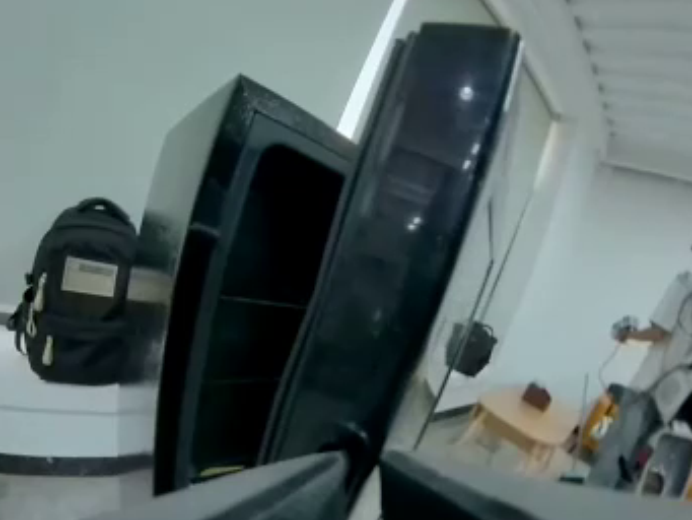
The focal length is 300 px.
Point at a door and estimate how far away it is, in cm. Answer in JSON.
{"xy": [410, 234], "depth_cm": 10.3}
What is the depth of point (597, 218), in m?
2.670
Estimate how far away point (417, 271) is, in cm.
10.4
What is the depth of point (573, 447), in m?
2.168
